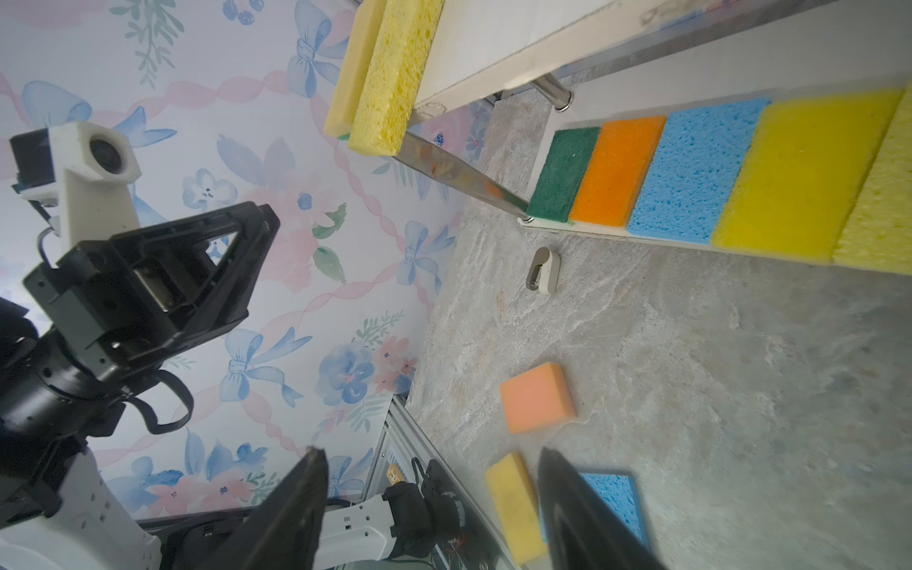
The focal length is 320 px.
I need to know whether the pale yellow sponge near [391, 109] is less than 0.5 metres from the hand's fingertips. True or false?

True.

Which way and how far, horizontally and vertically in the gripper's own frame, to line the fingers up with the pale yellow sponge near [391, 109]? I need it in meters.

0.024 left and 0.089 up

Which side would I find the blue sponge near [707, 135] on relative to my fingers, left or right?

right

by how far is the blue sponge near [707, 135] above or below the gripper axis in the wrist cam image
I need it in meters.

0.070 up

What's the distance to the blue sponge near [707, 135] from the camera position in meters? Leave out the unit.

0.301

